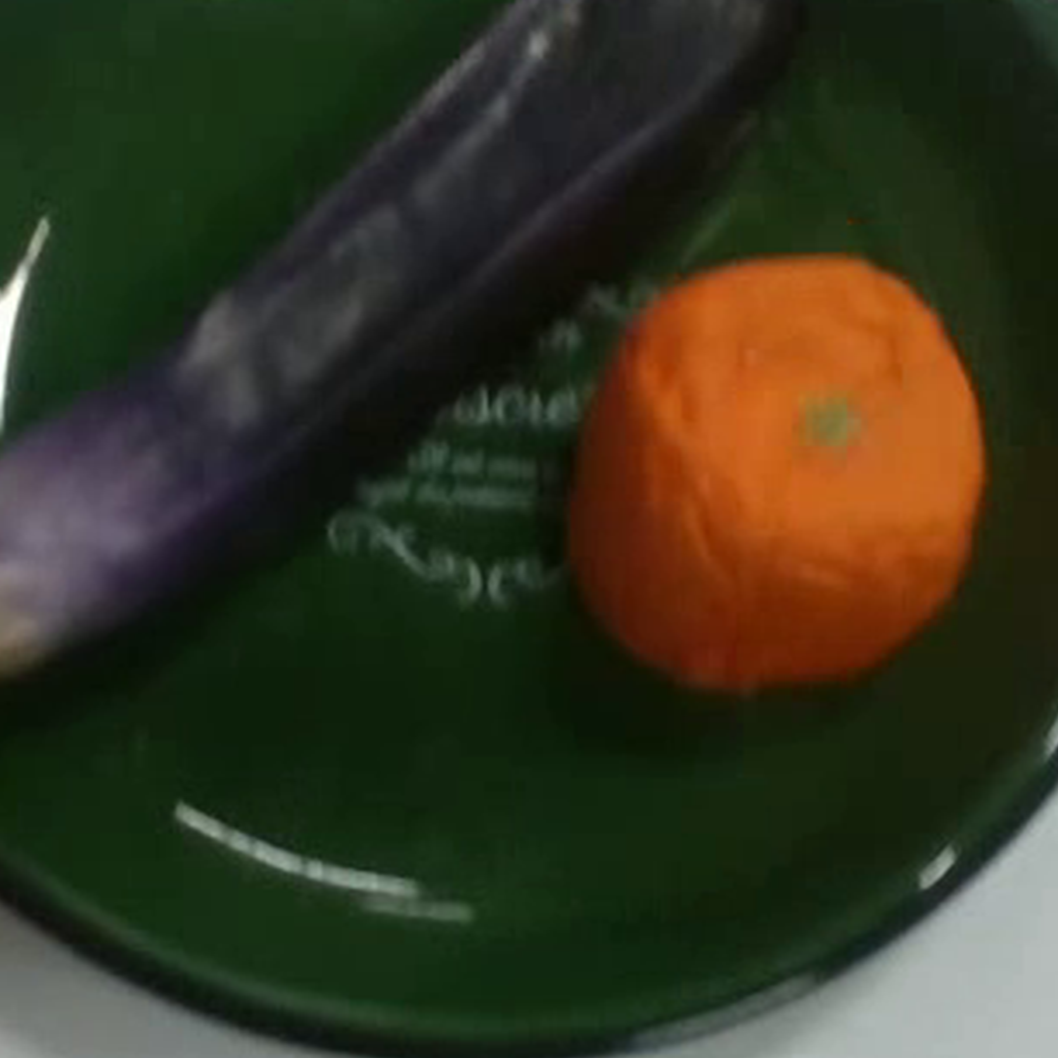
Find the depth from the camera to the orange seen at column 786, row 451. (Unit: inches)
11.8 inches
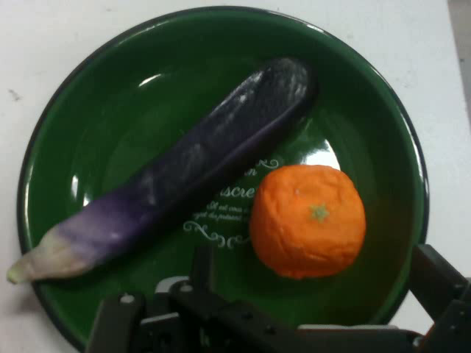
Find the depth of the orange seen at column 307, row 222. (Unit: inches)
8.5 inches
